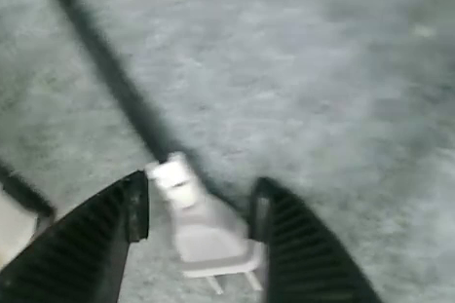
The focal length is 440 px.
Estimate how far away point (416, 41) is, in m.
0.083
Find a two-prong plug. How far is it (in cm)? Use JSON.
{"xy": [199, 227], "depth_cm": 12.0}
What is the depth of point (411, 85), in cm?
8.9
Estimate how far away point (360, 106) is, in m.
0.094
